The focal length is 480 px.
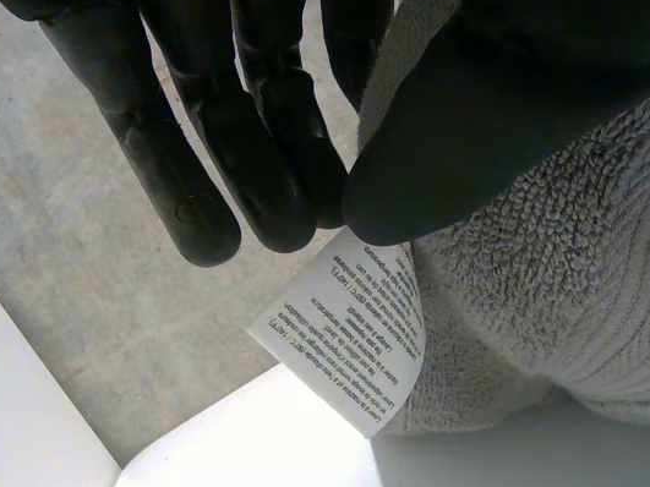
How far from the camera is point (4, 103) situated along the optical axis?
0.603 metres

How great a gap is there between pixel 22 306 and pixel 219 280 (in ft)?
0.820

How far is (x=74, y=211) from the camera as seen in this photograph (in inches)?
24.55

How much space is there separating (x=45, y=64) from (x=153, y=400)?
0.454m

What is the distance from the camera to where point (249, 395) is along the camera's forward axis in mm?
625

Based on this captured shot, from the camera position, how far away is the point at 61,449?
1.801ft

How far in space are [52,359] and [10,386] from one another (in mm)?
90

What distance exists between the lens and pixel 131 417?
65.0 centimetres

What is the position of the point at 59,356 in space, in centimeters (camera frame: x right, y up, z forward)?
(-34.9, -14.9, 63.1)

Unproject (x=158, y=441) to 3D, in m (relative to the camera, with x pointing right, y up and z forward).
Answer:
(-0.225, -0.268, 0.644)

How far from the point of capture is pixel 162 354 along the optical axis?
2.138 feet

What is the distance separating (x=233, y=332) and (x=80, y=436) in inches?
8.90

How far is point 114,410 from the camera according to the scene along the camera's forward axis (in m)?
0.646

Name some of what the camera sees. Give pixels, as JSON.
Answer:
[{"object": "white care label", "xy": [349, 327]}, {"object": "towel", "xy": [606, 293]}]

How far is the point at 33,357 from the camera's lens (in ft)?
2.015
